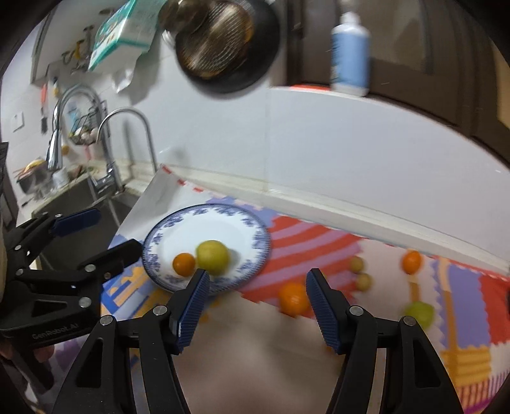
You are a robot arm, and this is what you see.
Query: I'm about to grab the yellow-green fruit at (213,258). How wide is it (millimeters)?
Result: 45
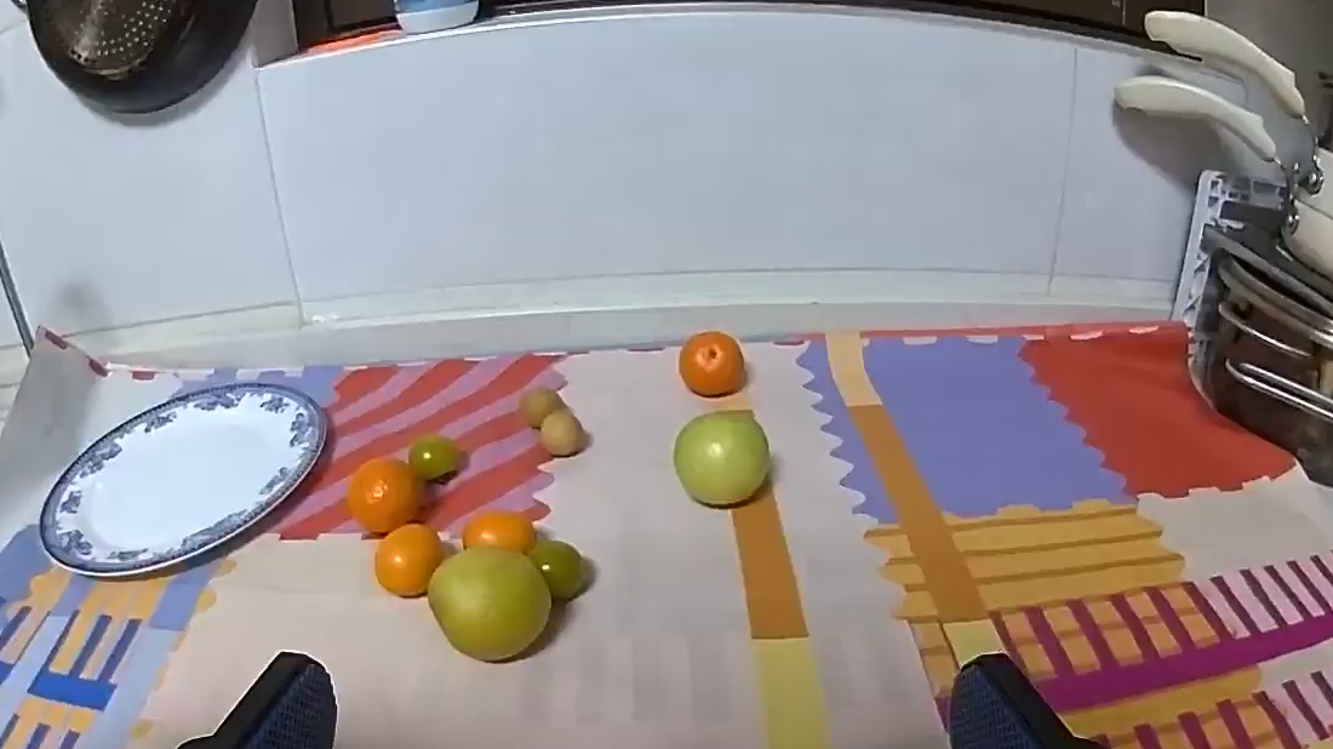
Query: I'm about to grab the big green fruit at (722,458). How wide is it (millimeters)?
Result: 49
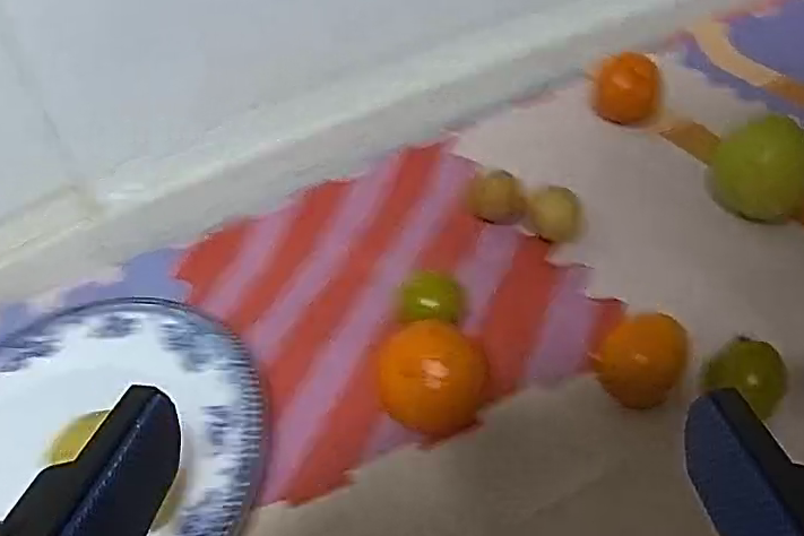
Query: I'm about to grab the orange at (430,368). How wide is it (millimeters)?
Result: 41
